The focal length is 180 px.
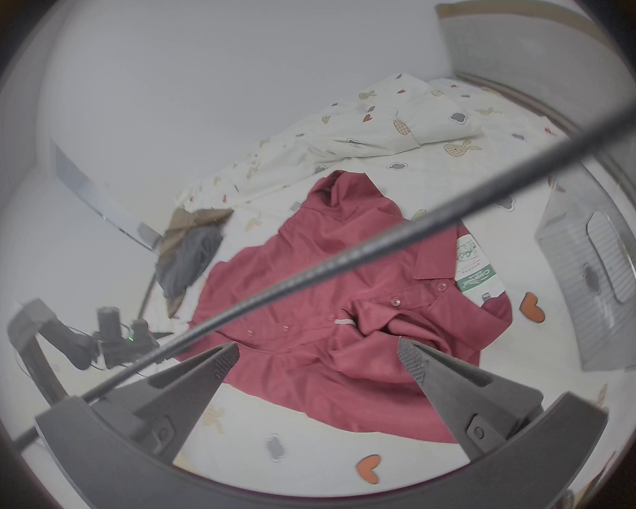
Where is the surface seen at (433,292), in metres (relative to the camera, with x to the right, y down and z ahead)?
(0.146, 0.048, 0.200)

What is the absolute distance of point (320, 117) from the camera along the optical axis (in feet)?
2.173

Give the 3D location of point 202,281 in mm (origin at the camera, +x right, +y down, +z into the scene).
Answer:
(-398, 92, 551)

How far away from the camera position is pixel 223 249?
1.920ft

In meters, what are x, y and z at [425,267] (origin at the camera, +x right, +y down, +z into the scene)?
(0.141, 0.016, 0.212)

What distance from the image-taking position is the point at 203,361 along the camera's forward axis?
64mm

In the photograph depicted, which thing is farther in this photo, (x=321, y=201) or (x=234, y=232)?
(x=234, y=232)

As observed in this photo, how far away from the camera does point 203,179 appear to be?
1038 mm

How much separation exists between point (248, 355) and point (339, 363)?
17.4 centimetres

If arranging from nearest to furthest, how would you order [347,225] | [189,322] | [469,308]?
[469,308] → [347,225] → [189,322]

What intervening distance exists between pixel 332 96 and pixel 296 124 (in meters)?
0.234

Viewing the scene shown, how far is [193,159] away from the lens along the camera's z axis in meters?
1.002

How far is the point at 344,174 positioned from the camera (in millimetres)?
336

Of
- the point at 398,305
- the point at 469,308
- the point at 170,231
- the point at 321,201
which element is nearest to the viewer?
the point at 469,308

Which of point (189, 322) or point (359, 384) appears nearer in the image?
point (359, 384)

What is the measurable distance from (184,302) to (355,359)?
25.86 inches

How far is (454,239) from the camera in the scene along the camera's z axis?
0.674ft

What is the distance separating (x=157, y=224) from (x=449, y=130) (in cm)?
239.7

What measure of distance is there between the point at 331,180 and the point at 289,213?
0.558 ft

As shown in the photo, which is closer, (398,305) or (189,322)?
(398,305)

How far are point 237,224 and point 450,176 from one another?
664 mm

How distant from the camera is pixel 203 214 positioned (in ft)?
2.105

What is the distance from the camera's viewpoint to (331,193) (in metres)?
0.371
